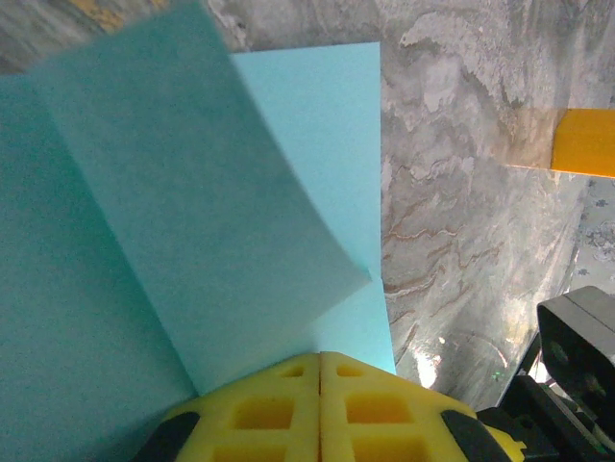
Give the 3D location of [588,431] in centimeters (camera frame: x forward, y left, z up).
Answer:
(16.2, -12.0, -8.7)

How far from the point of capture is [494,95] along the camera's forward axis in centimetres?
15.0

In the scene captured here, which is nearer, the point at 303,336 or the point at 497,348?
the point at 303,336

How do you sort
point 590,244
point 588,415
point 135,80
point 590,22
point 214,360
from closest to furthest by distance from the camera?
point 135,80
point 214,360
point 588,415
point 590,22
point 590,244

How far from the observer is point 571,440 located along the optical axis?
0.516 ft

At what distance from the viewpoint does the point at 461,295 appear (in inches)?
7.07

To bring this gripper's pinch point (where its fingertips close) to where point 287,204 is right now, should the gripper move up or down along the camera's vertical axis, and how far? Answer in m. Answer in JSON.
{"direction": "up", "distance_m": 0.040}

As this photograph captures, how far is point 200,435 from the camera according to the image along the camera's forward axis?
5.7cm

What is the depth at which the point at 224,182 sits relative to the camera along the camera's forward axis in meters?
0.062

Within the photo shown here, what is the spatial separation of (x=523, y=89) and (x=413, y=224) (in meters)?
0.108

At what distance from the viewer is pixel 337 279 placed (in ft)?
0.307

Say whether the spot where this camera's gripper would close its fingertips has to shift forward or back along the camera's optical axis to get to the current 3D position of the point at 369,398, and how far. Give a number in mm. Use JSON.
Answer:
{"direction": "back", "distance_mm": 22}

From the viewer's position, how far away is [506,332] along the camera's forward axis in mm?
293

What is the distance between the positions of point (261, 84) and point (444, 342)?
15.3 centimetres

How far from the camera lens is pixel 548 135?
237mm

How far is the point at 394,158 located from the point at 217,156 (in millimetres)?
57

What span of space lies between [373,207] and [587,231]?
0.619 metres

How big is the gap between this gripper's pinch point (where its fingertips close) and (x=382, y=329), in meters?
0.034

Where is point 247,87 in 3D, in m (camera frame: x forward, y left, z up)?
(0.062, 0.011, 0.024)

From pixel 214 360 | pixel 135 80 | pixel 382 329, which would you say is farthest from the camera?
pixel 382 329

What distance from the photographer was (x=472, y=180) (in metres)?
0.153

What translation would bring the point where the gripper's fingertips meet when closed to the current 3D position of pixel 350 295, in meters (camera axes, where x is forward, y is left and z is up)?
(0.007, -0.009, 0.018)

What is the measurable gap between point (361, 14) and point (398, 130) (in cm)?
3.1

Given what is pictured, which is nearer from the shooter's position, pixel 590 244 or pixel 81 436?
pixel 81 436

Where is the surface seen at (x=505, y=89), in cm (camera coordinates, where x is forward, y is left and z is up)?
(15.8, -8.2, 6.0)

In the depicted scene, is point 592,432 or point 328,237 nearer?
point 328,237
